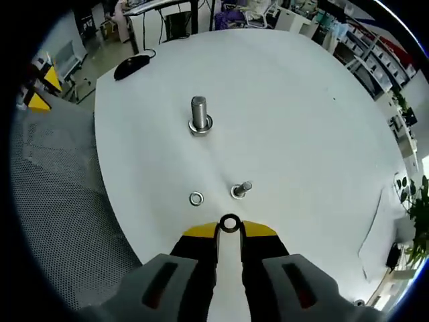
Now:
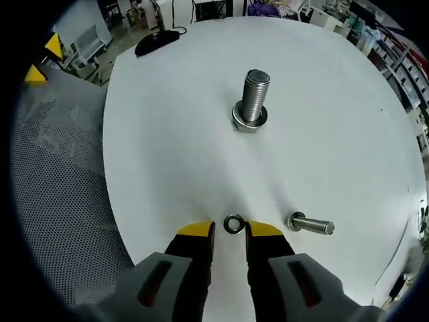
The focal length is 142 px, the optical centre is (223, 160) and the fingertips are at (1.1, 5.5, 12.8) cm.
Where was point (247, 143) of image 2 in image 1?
[201, 145]
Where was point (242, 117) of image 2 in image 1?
[195, 126]
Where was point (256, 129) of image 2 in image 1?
[206, 133]
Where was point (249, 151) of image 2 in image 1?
[203, 151]
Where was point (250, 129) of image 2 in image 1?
[202, 133]
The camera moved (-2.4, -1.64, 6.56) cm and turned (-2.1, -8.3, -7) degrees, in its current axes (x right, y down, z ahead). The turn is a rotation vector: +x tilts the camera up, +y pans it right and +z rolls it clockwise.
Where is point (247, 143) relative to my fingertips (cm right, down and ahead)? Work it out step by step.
Same point in image 1: (201, 145)
Lens distortion: small
Corrected for the turn = (201, 145) rotated by (2.1, 8.3, 7) degrees = (224, 139)
Parallax in x = 224 − 247 = -23 px
Pixels from centre = 224 − 223 = 1 px
Depth = (focal length × move right − pixels from centre × move ahead) ÷ parallax = (142 × (-2.4) − 1 × 6.56) ÷ (-23) = (-340.8 − 6.56) ÷ (-23) = -347.36 ÷ (-23) = 15.1 cm
Right of the camera = (x − centre x) × depth ÷ focal length = (247 − 223) × 15.1 ÷ 142 = 2.6 cm
Down from the camera = (y − centre y) × depth ÷ focal length = (143 − 160) × 15.1 ÷ 142 = -1.8 cm
Offset = (right, down, depth) − fingertips = (2.6, -1.8, 15.1) − (1.1, 5.5, 12.8) = (1.5, -7.3, 2.3) cm
Would closing now pinch that exact spot? no
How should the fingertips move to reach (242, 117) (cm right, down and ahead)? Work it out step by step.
Same point in image 1: (195, 126)
Lens distortion: small
Corrected for the turn = (195, 126) rotated by (2.1, 8.3, 7) degrees = (220, 119)
Parallax in x = 220 − 242 = -22 px
Pixels from centre = 220 − 223 = -3 px
Depth = (focal length × move right − pixels from centre × move ahead) ÷ parallax = (142 × (-2.4) − (-3) × 6.56) ÷ (-22) = (-340.8 − (-19.68)) ÷ (-22) = -321.12 ÷ (-22) = 14.6 cm
Right of the camera ≈ 2.0 cm
Down from the camera ≈ -4.6 cm
Offset = (right, down, depth) − fingertips = (2.0, -4.6, 14.6) − (1.1, 5.5, 12.8) = (0.9, -10.1, 1.8) cm
Would closing now pinch that exact spot? no
